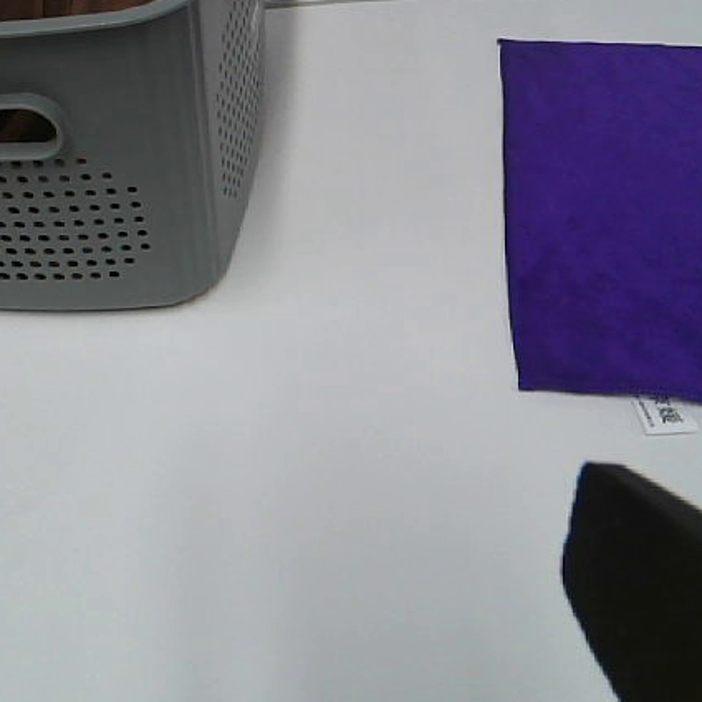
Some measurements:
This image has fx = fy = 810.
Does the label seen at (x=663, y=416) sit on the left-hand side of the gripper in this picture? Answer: no
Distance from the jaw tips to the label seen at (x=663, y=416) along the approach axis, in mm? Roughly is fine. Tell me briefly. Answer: Estimated 260 mm.
